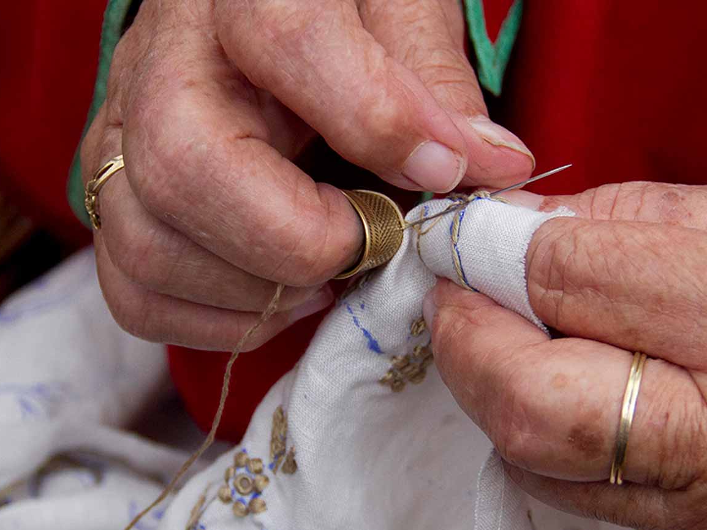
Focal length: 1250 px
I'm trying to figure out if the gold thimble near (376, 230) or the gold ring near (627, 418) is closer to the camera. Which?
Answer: the gold ring
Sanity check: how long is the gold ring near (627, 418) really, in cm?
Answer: approximately 2.0 cm
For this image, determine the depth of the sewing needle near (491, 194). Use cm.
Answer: approximately 21.7 cm
